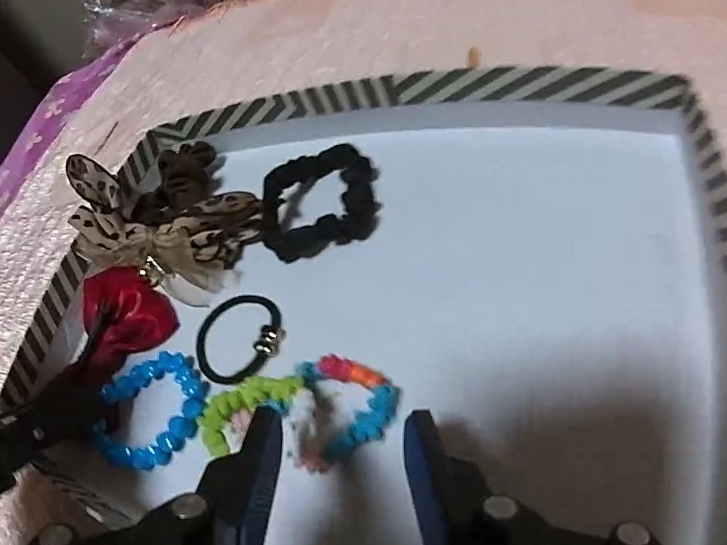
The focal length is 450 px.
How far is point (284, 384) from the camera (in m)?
0.164
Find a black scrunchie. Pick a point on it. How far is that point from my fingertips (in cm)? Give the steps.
Where the fingertips would meet: at (340, 430), depth ≈ 12.9 cm
Black scrunchie: at (355, 226), depth ≈ 19.8 cm
Ahead = object depth − fingertip depth = 19.8 − 12.9 = 6.9 cm
Right of the fingertips ≈ 0.7 cm
Down from the fingertips ≈ -7.2 cm
Straight-line distance = √(ahead² + right² + down²) = √(6.9² + 0.7² + (-7.2)²) = 10.0 cm
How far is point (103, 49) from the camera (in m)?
0.724
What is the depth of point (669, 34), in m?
0.199
